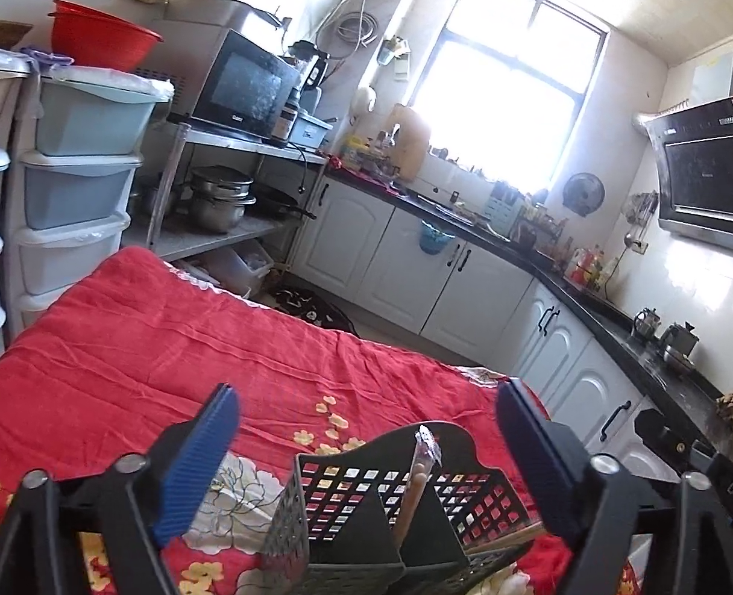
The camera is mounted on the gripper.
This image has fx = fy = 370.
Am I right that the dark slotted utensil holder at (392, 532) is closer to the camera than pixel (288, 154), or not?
yep
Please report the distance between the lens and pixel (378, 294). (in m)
roughly 2.045 m
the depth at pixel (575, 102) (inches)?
roughly 81.7 in
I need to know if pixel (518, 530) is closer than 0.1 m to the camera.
nope
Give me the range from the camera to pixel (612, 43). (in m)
roughly 1.808 m
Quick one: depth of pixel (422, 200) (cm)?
roughly 211.0 cm
